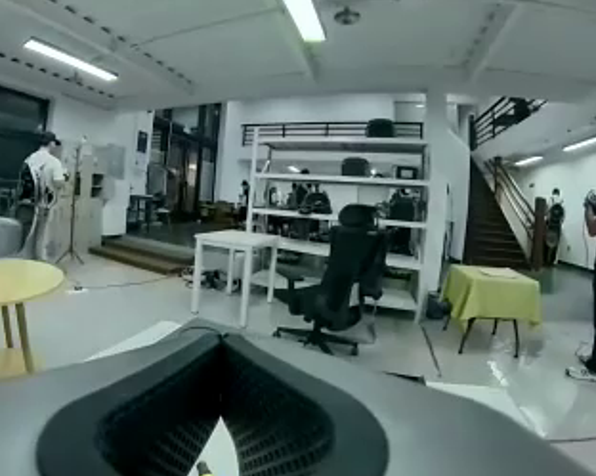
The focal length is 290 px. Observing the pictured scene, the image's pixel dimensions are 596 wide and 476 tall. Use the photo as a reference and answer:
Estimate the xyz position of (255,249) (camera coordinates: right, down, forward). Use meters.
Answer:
(-0.370, 0.104, 2.510)

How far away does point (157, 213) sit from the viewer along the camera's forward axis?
504.0cm

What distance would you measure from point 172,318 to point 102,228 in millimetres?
3020

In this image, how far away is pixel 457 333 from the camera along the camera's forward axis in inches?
112.42

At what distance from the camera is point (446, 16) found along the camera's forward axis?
2162 millimetres

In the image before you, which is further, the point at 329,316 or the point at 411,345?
the point at 411,345

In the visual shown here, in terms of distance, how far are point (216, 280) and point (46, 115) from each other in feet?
13.091

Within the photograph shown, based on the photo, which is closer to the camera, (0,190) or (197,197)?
(0,190)

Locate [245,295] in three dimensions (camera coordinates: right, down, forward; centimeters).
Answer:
(-44.2, 50.4, 247.3)

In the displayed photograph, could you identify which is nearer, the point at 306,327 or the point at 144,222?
the point at 306,327

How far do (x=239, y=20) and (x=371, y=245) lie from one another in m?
2.409

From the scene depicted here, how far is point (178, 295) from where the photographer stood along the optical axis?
2.995 meters

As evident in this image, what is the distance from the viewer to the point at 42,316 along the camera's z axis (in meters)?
1.822

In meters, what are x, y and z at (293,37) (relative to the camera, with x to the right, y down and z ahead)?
(0.034, -1.914, 2.408)

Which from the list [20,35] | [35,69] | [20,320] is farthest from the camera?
[35,69]

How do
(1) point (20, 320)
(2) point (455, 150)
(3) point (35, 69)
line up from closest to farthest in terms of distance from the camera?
(1) point (20, 320) < (3) point (35, 69) < (2) point (455, 150)

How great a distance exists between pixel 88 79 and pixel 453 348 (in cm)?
585.6

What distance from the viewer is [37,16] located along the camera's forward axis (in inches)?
55.84

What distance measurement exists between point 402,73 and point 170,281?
3.942 metres

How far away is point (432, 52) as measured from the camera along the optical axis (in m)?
2.849

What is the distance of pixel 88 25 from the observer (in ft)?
6.423

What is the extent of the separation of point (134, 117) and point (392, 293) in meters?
5.394

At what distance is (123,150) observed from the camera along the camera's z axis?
14.507 feet
